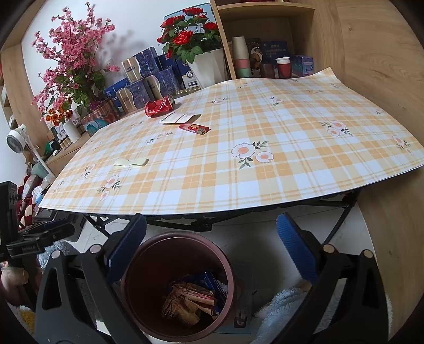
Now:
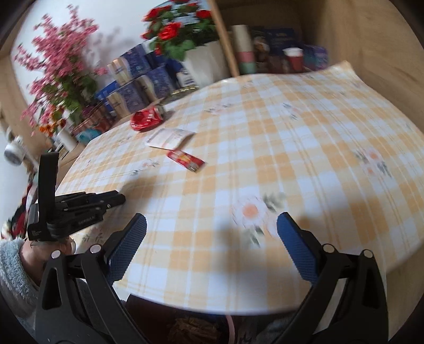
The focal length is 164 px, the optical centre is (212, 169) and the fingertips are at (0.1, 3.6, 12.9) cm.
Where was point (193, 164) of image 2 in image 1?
[202, 129]
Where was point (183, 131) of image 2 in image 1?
[191, 113]
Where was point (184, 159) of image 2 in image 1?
[195, 126]
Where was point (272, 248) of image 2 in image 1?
[260, 167]
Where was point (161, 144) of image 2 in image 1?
[174, 120]
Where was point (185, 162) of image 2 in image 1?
[195, 128]
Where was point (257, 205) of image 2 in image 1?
[248, 147]
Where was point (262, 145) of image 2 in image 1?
[251, 119]
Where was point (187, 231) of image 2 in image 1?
[198, 164]
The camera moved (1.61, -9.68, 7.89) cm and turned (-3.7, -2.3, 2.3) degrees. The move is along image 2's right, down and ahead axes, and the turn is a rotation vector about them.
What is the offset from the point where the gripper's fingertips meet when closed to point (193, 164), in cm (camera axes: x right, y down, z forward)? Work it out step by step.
In image 1: (202, 129)
Lens distortion: small
Corrected for the turn = (202, 129) rotated by (3.7, 2.3, -2.3) degrees = (207, 118)
Parallax in y = 118 − 164 = -46 px
Pixels from centre = 118 − 169 = -51 px
Depth = (focal length × move down − pixels from centre × move ahead) ÷ parallax = (164 × (-9.68) − (-51) × 7.89) ÷ (-46) = (-1587.52 − (-402.39)) ÷ (-46) = -1185.13 ÷ (-46) = 25.8 cm
Right of the camera = (x − centre x) × depth ÷ focal length = (193 − 212) × 25.8 ÷ 164 = -3.0 cm
Down from the camera = (y − centre y) × depth ÷ focal length = (164 − 169) × 25.8 ÷ 164 = -0.8 cm
From the fingertips = (right, down, depth) − fingertips = (-3.0, -0.8, 25.8) − (0.1, 3.6, 12.9) = (-3.1, -4.4, 12.9) cm
Would the fingertips close on that exact spot? no
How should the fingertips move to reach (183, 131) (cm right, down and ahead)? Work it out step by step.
In image 1: (191, 113)
Lens distortion: too large to triangulate
Estimated depth ≈ 33.6 cm
Right of the camera ≈ -6.2 cm
Down from the camera ≈ -8.1 cm
From the fingertips = (right, down, depth) − fingertips = (-6.2, -8.1, 33.6) − (0.1, 3.6, 12.9) = (-6.3, -11.7, 20.7) cm
Would the fingertips close on that exact spot? no
